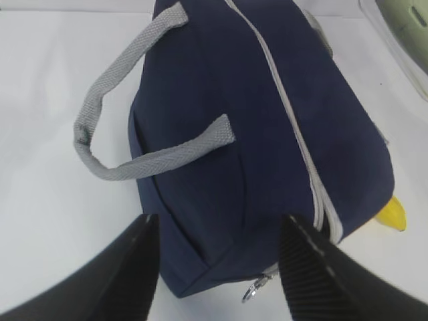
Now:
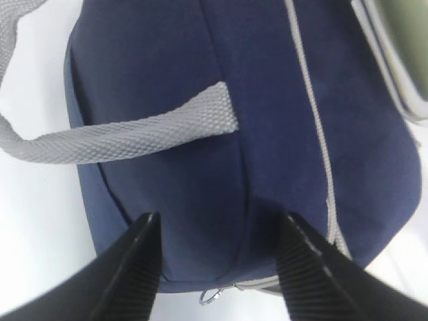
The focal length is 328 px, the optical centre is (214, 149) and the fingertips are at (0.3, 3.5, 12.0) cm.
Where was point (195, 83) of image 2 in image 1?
[208, 117]
